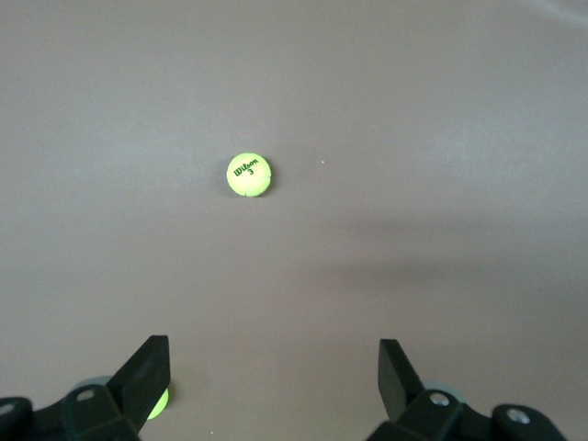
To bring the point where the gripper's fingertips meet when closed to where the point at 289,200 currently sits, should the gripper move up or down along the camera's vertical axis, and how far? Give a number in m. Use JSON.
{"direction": "up", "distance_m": 0.102}

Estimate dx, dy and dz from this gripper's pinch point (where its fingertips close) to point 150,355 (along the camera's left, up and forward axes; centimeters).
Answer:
(4.5, 1.3, -3.2)

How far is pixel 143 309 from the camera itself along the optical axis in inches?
24.47

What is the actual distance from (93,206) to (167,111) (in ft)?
0.67

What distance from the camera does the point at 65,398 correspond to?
0.348 feet

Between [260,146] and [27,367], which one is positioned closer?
[260,146]

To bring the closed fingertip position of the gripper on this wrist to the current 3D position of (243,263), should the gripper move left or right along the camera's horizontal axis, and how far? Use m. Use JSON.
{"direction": "left", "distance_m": 0.081}

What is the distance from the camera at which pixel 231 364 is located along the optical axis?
637 millimetres

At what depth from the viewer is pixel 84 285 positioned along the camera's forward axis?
0.61m

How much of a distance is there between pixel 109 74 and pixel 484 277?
722mm

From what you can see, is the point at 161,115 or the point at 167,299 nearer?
the point at 161,115

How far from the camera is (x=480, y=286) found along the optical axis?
62.8cm

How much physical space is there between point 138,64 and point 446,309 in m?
0.67

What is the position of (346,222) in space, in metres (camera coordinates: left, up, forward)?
(-0.085, 0.003, 0.610)

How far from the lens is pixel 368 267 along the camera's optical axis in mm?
620

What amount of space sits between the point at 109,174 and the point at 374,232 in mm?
457

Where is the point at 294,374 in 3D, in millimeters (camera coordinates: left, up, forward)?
(4, -271, 641)

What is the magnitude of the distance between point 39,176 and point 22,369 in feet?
1.14

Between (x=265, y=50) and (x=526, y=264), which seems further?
(x=526, y=264)

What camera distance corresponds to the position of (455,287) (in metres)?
0.63

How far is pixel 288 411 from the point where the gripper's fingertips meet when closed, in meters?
0.56

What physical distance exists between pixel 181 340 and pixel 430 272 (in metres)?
0.46

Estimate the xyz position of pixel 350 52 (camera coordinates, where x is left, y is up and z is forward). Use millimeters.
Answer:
(-87, 279, 576)

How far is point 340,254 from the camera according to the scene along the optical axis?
0.62 m

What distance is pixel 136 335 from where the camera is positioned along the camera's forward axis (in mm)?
627
